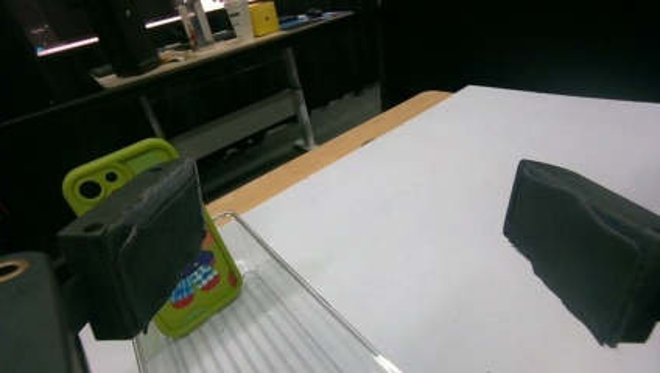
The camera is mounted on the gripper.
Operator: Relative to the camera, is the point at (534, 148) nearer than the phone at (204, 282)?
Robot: Nope.
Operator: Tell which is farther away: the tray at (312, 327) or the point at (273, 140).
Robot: The point at (273, 140).
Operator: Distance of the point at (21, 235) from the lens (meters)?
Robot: 1.438 m.
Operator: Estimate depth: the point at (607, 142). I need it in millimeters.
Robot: 409 mm.
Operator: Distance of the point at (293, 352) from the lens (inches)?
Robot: 9.8 in.
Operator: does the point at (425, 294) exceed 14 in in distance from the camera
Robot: Nope.
